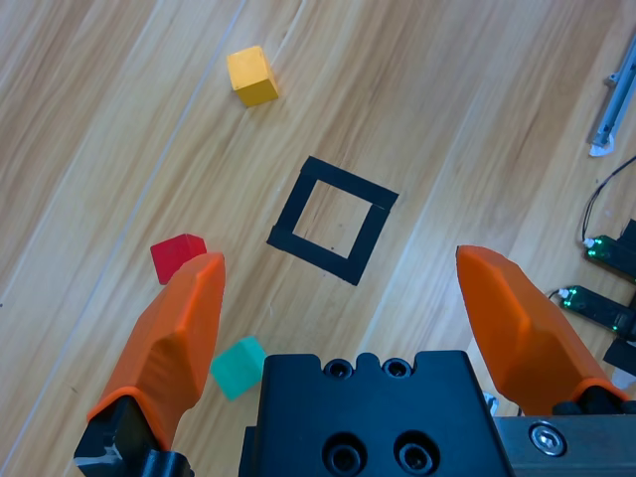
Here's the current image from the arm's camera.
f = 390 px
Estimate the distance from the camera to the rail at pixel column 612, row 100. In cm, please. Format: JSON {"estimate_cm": 36.5}
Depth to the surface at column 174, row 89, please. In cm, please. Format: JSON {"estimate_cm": 44.7}
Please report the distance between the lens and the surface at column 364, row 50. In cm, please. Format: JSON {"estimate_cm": 42.1}
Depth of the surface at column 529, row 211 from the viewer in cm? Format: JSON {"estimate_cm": 37.4}
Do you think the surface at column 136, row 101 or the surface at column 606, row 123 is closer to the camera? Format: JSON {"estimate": "surface at column 606, row 123"}
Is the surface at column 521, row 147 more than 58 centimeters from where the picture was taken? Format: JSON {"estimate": false}
